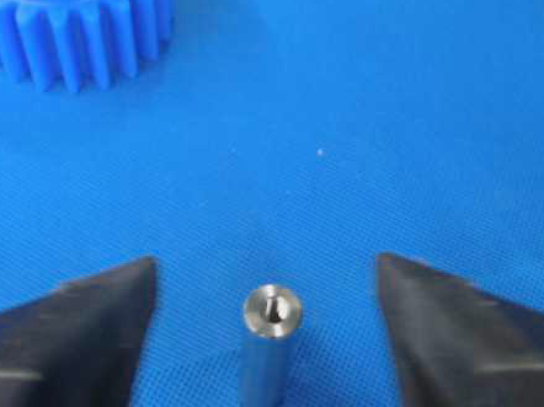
Query: Quick one: depth of point (x=112, y=46) in cm? A rough figure will do. Answer in JSON.
Result: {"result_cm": 25}
Query: depth from camera for the shaft
(in cm) A rough figure will do. Answer in JSON.
Result: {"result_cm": 17}
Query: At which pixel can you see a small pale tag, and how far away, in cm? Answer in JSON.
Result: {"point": null, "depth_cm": null}
Query: Is a blue cloth visible? Answer in JSON.
Result: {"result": true}
